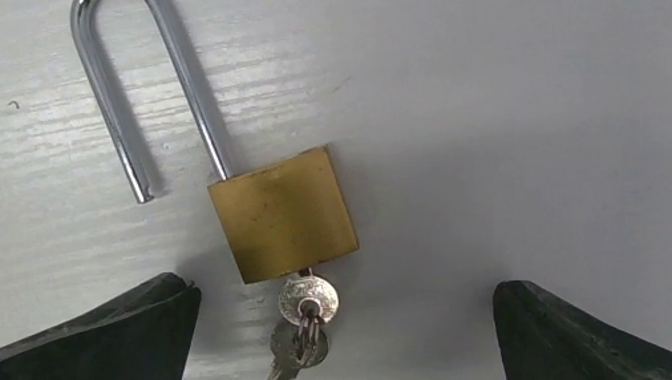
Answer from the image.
(1) Find the distance between point <440, 263> and the camera. Measure in inches.
Solution: approx. 6.1 inches
(2) Depth reading at point <530, 237>, in inches?
Solution: approx. 6.0 inches
(3) How far does the camera sit from point <494, 0>, in inches?
Solution: approx. 5.6 inches
(4) Quick one: depth of point <604, 205>, in inches?
Solution: approx. 6.0 inches
(5) what depth is point <168, 375> at
Measure in inches.
Solution: approx. 5.1 inches
